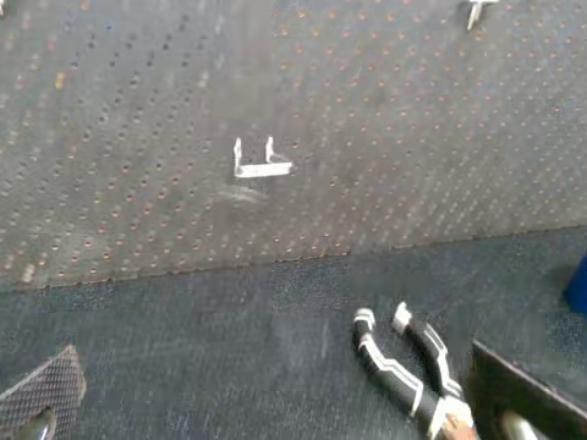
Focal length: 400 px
[request] pointing at the pliers located at column 399, row 380: required horizontal and vertical move
Report lengths in centimeters.
[reply] You'd go 8.1 cm to the right and 13.4 cm down.
[request] How far does the arm still need to advance before the fingertips are even with the pliers located at column 399, row 380 (centimeters)?
[reply] Approx. 11.9 cm.
